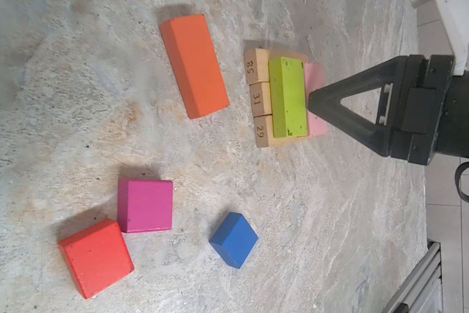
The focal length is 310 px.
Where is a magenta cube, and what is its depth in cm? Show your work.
Position in the image: (143, 196)
Edge pixels: (118, 205), (172, 207)
Span in pixels = sqrt((172 - 118)**2 + (207 - 205)**2) = 54 px
Physical span ~ 3.2 cm
Distance = focal length * physical span / span in pixels = 310 * 3.2 / 54 = 18.4 cm
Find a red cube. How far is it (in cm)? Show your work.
Position in the image: (94, 251)
Edge pixels: (85, 230), (111, 284)
Span in pixels = sqrt((111 - 85)**2 + (284 - 230)**2) = 60 px
Physical span ~ 3.2 cm
Distance = focal length * physical span / span in pixels = 310 * 3.2 / 60 = 16.5 cm
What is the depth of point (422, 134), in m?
0.208
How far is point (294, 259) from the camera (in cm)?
32.3
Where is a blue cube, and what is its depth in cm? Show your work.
Position in the image: (234, 239)
Edge pixels: (222, 258), (247, 222)
Span in pixels = sqrt((247 - 222)**2 + (258 - 222)**2) = 44 px
Physical span ~ 3.3 cm
Distance = focal length * physical span / span in pixels = 310 * 3.3 / 44 = 23.2 cm
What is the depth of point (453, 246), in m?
0.665
